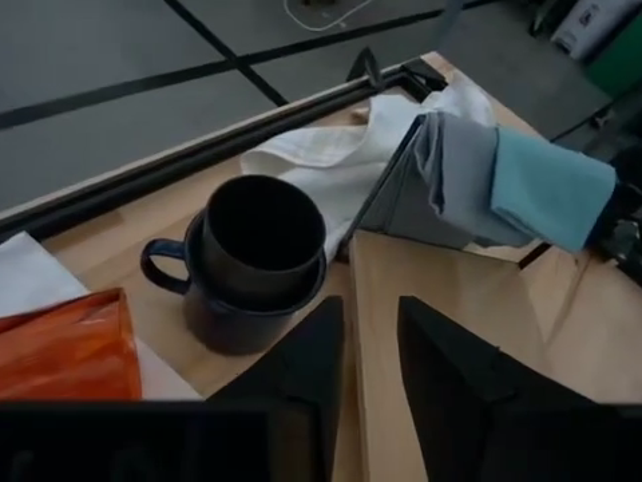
[request] What lateral offset do the fingertips have to make up to be aligned with the red-orange tumbler at 27,355? Report lengths in mm. Format: JSON Positive means right.
[reply] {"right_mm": -179}
[request] how far up or down should you move the gripper, in its own frame, to line up on the red-orange tumbler at 27,355? Report lengths in mm. Format: JSON Positive means down.
[reply] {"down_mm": 81}
[request] What's the along-axis gap between the gripper tips and the red-orange tumbler at 27,355? Report lengths in mm. Format: JSON
[reply] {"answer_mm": 101}
